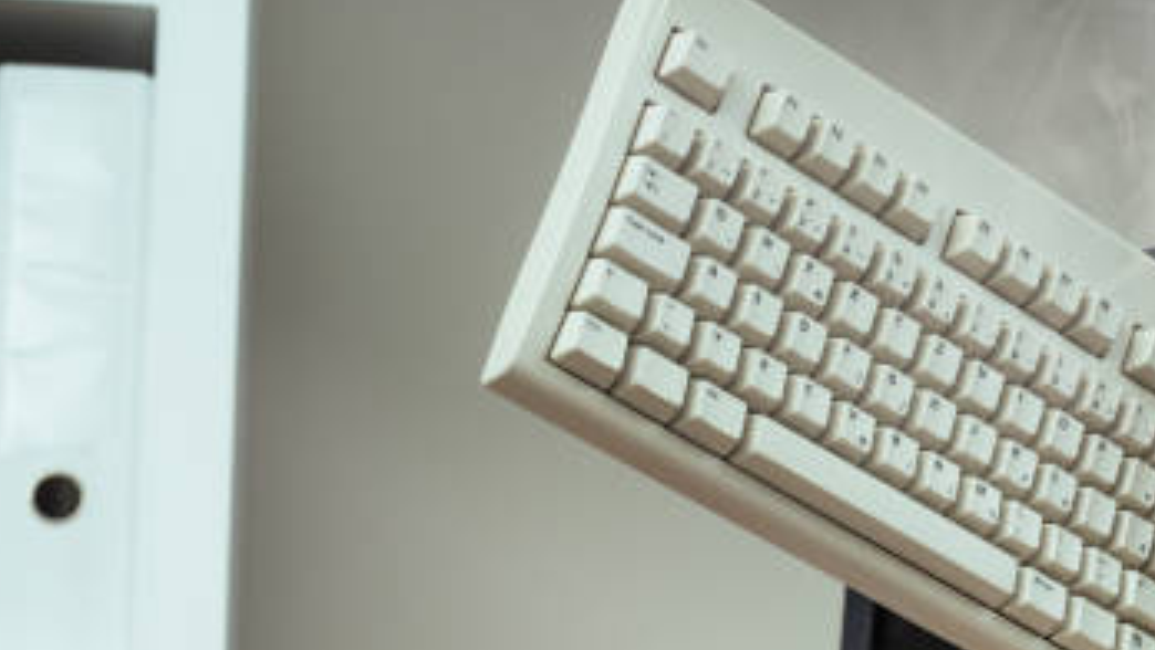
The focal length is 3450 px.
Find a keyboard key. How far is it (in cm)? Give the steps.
Position in the image: (877, 512)
Edge pixels: (745, 439), (1013, 588)
Span in pixels = √((1013 − 745)² + (588 − 439)²) = 307 px
Real span ≈ 11.0 cm
Distance = focal length × real span / span in pixels = 3450 × 11.0 / 307 = 123.6 cm
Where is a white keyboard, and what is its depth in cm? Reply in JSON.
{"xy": [884, 356], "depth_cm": 124.6}
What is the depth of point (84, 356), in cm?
131.9
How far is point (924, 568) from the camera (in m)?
1.248
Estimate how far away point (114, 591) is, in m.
1.307
